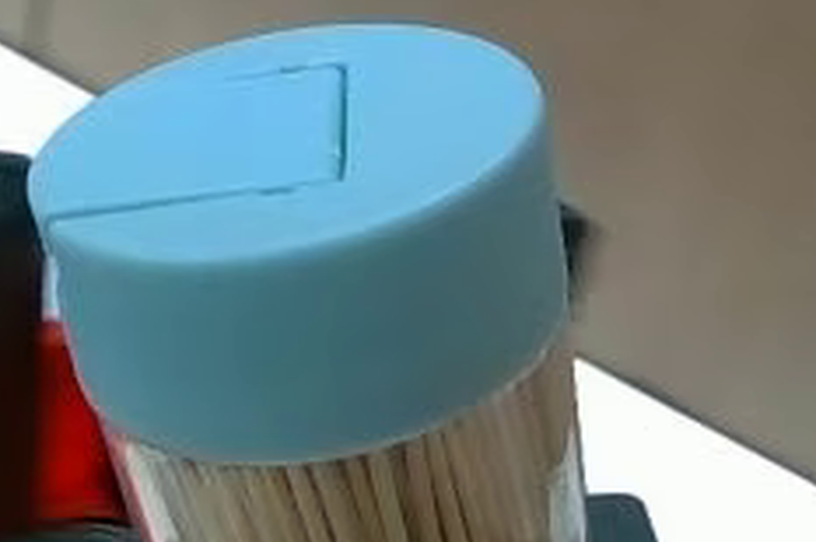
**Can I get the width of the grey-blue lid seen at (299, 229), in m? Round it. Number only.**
0.04

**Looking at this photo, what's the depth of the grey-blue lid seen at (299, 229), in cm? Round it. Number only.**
10

